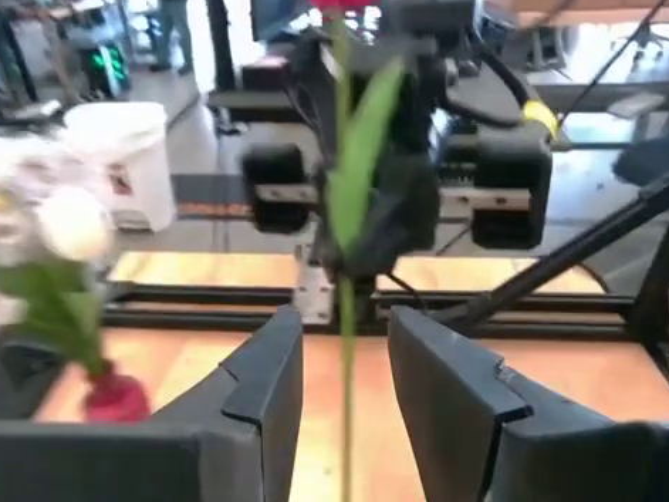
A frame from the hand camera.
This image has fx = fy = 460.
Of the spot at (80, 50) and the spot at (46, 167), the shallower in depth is the spot at (46, 167).
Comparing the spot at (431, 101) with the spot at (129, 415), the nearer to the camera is the spot at (431, 101).
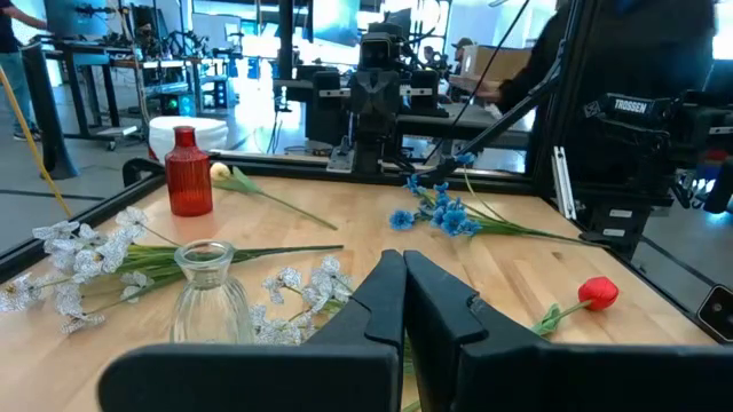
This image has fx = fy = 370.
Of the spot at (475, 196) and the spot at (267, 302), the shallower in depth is the spot at (267, 302).
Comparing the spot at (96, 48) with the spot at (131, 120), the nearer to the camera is the spot at (96, 48).
